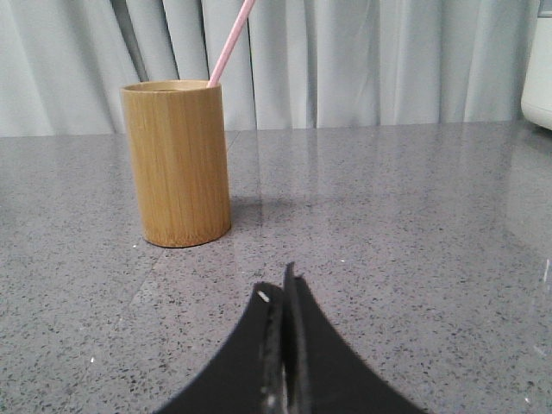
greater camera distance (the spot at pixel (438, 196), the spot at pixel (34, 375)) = the spot at pixel (438, 196)
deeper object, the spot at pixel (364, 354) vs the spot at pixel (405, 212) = the spot at pixel (405, 212)
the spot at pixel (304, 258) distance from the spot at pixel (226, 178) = 4.0 inches
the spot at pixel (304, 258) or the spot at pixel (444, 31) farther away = the spot at pixel (444, 31)
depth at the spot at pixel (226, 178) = 14.7 inches
